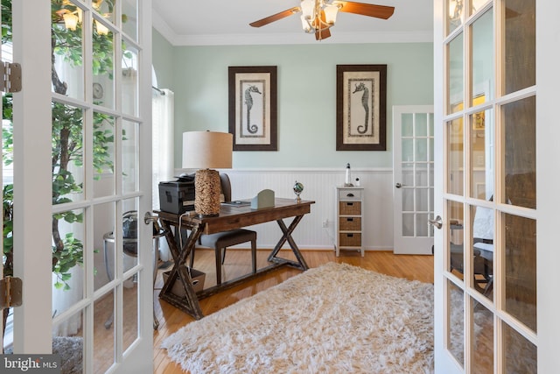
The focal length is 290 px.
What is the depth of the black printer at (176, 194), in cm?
228.3
